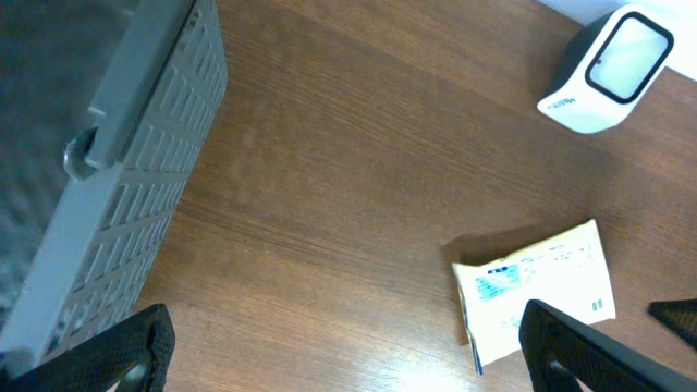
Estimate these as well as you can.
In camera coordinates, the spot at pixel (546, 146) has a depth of 47.3 centimeters.
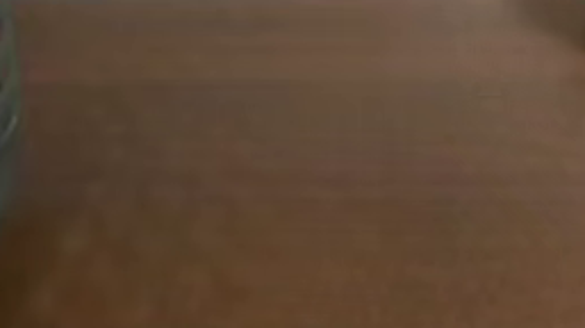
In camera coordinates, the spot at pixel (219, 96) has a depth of 48.5 centimeters.
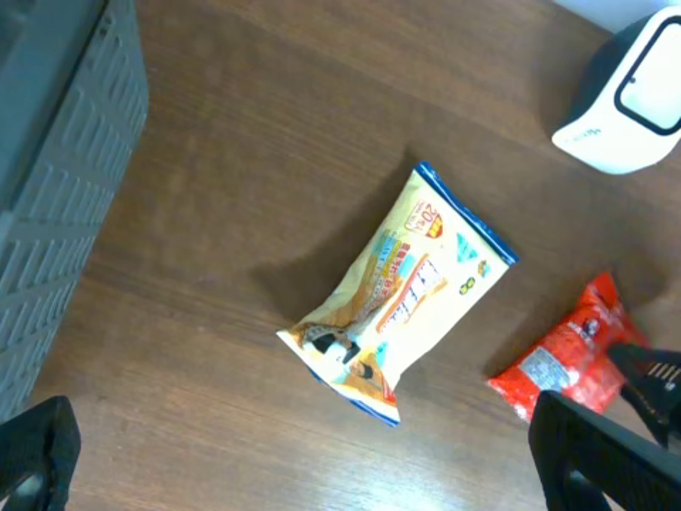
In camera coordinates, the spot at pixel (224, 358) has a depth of 41.7 centimeters.
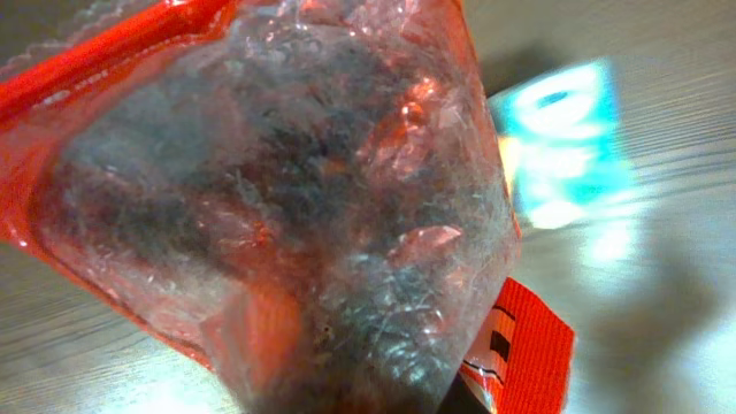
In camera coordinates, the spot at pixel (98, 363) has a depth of 24.1 centimeters.
